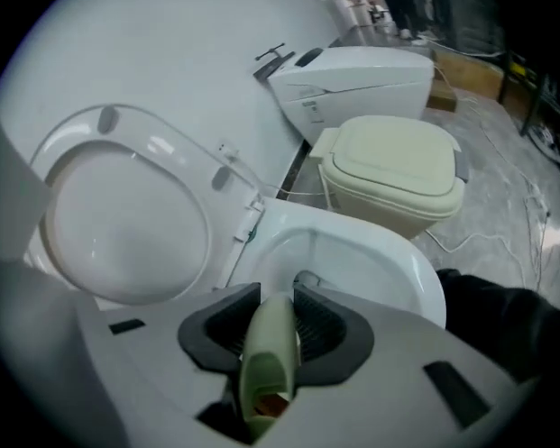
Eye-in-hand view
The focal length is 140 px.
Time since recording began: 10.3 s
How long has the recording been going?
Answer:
The recording has been going for 10.3 seconds.
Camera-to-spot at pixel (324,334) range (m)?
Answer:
around 0.070 meters
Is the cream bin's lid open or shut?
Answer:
The lid of the cream bin is shut.
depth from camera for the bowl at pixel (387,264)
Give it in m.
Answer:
around 0.174 meters
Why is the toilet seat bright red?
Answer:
It isn't red; it's white.
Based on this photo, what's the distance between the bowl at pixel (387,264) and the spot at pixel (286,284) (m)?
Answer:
around 0.277 meters
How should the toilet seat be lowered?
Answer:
Hold it by the edge and lower it slowly so it doesn't slam.
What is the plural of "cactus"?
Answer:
Cacti or cactuses
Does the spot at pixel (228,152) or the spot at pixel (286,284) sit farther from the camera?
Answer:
the spot at pixel (228,152)
